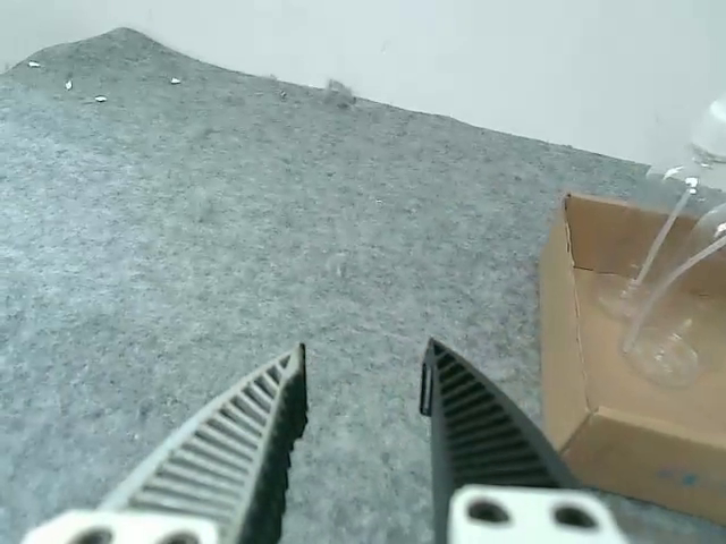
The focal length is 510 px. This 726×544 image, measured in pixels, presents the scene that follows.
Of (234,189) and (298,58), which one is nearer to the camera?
(234,189)

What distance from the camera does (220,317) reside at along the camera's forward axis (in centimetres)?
30.8

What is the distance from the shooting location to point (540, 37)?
0.476m

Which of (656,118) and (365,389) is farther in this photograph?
(656,118)

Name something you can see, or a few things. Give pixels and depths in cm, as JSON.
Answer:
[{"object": "box", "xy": [635, 459], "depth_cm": 23.1}]

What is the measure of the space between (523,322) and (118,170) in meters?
0.328

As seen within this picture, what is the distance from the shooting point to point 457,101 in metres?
0.544

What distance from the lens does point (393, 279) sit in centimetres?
34.3

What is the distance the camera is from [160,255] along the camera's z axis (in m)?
0.344

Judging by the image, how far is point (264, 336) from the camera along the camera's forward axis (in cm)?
30.0

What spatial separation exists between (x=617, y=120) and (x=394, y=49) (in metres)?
0.234

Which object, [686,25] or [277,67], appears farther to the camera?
[277,67]

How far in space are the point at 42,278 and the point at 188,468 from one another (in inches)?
11.54

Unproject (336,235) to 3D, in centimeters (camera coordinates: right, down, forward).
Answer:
(-1.9, -3.0, 37.1)

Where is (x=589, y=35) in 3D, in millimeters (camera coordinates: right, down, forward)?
(202, -215, 459)

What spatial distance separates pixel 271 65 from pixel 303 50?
0.046m

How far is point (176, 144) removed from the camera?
1.449ft

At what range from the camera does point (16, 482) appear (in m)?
0.231
